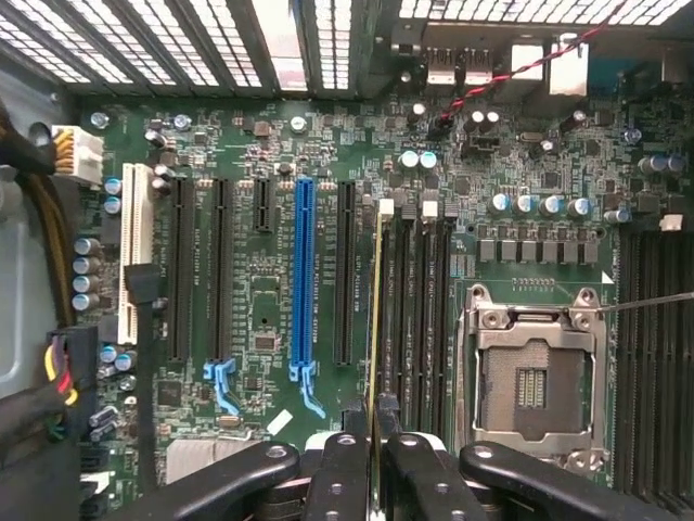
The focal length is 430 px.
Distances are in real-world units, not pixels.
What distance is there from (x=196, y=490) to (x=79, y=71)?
0.19 m

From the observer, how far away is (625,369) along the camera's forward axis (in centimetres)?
21.2

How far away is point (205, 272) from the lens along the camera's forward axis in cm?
21.5

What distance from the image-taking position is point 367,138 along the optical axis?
216 millimetres

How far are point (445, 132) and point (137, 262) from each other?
15.9cm

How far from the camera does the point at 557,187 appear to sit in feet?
0.71

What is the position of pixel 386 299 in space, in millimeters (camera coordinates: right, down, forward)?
(20, 16, 213)

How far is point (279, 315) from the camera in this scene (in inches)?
8.46

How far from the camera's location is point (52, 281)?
0.676ft

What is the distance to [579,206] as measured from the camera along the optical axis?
20.9cm

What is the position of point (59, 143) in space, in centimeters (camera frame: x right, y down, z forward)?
(-12.5, -5.3, 18.4)

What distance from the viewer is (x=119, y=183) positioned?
206mm

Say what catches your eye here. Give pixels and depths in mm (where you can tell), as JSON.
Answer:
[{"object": "empty CPU socket", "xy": [534, 380], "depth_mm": 215}, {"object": "ram", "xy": [374, 327]}]

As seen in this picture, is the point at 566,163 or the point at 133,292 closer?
the point at 133,292

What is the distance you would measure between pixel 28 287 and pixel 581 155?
27.4 centimetres

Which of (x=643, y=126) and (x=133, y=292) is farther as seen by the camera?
(x=643, y=126)

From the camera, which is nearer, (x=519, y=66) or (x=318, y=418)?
(x=519, y=66)

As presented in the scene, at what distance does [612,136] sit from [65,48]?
0.835 feet
